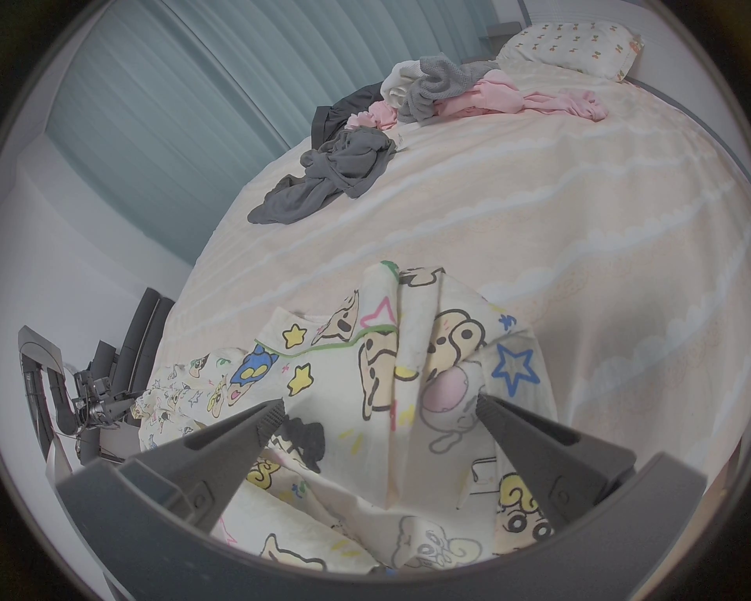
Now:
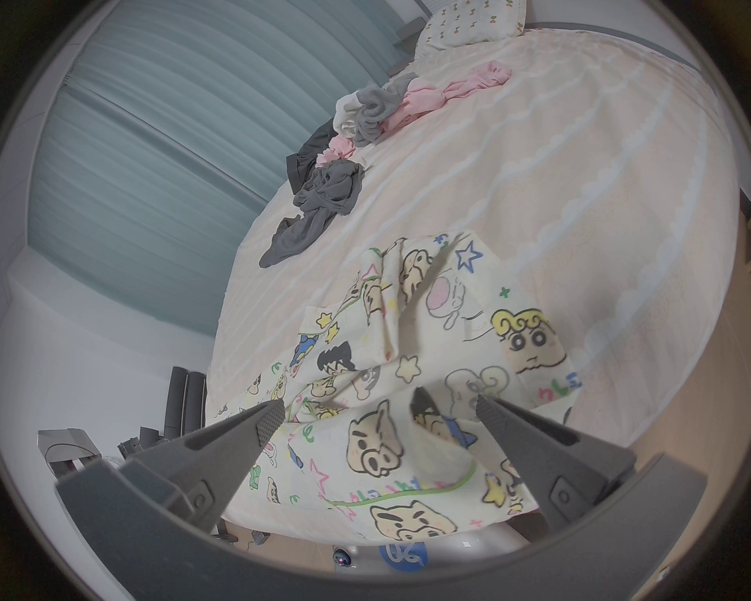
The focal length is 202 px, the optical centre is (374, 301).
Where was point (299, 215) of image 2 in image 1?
[305, 178]
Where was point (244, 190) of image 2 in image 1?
[269, 129]
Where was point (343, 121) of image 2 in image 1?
[393, 86]
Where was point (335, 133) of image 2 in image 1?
[380, 97]
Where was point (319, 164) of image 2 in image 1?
[349, 126]
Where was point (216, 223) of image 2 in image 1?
[230, 154]
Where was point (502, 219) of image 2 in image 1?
[562, 318]
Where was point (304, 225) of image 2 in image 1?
[301, 193]
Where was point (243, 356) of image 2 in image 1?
[199, 317]
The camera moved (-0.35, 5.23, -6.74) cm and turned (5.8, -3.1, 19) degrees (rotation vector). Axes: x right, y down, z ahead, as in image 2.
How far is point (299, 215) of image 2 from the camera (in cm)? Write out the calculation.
In image 1: (305, 178)
Lens distortion: too large to triangulate
Depth ≈ 50.3 cm
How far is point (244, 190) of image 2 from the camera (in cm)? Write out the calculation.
In image 1: (269, 129)
Lens distortion: too large to triangulate
Depth ≈ 118.5 cm
